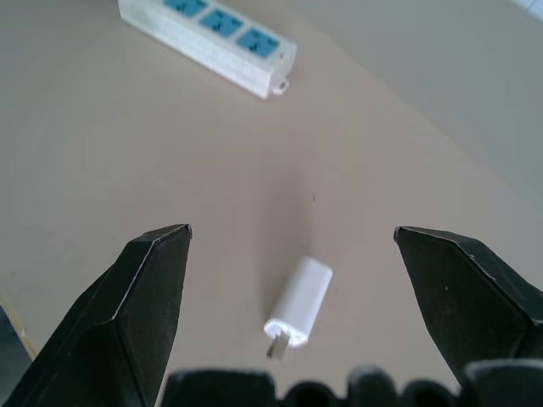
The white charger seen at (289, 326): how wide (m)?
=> 0.024 metres
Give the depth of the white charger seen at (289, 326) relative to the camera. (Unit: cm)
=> 20.1 centimetres
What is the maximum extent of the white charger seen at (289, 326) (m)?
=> 0.070 metres
